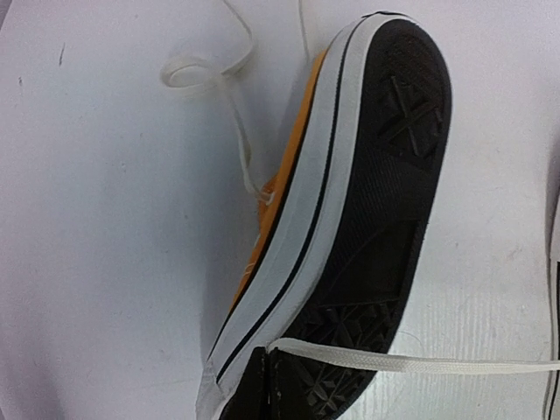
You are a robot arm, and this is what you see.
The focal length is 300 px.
(1) What is the distance between the camera and the spot at (x=471, y=182)?
(A) 0.158 m (B) 0.079 m
Solution: A
(2) Would you say the spot at (x=297, y=395) is behind the spot at (x=48, y=84), depth-wise, from the camera's view?
(A) Yes (B) No
Solution: B
(3) Where along the depth axis is the spot at (x=482, y=112), counting from the camera?
(A) 0.111 m (B) 0.054 m (C) 0.159 m (D) 0.078 m
Solution: C
(4) Would the spot at (x=405, y=145) be farther from the viewpoint than the spot at (x=45, y=263)?
(A) No (B) Yes
Solution: A
(5) how far away is the spot at (x=175, y=260) from the camera in this shot
(A) 0.023 m (B) 0.089 m (C) 0.045 m (D) 0.175 m
Solution: D
(6) Distance from the spot at (x=482, y=112) to the spot at (x=175, y=260)?
(A) 0.223 m (B) 0.445 m (C) 0.887 m
Solution: A
